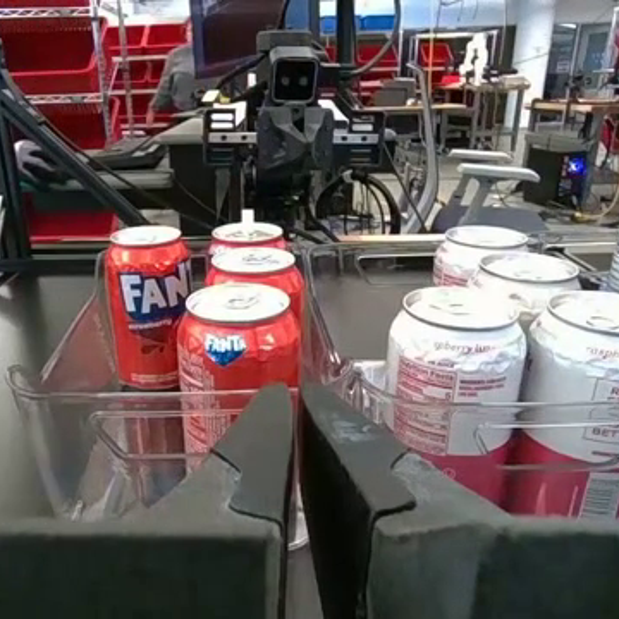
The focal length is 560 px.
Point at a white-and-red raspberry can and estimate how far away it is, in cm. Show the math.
Position in the image: (456, 355)
Edge pixels: (387, 379), (514, 401)
Size in pixels = sqrt((514 - 387)^2 + (401 - 379)^2) = 129 px
Real size: about 6.1 cm
Distance = focal length * real size / size in pixels = 560 * 6.1 / 129 = 26.5 cm
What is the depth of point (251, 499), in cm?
6.2
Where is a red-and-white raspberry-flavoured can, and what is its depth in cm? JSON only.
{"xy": [609, 351], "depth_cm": 24.8}
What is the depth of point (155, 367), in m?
0.36
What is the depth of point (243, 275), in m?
0.30
